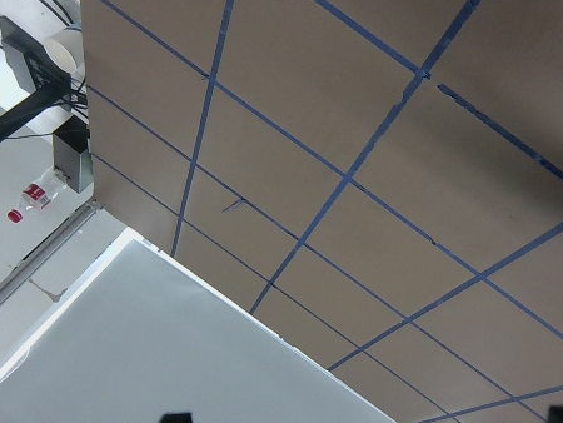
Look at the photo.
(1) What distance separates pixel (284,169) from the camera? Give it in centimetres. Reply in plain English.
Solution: Its depth is about 90 cm.
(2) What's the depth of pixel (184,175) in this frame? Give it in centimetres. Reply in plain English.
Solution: It's roughly 110 cm from the lens.
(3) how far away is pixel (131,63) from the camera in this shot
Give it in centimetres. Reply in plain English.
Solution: I'd say 93 cm.
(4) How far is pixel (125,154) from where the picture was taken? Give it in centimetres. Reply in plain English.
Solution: Depth: 118 cm.
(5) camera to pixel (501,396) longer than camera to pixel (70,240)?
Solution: No.
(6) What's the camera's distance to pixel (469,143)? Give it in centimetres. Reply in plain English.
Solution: Maybe 65 cm.
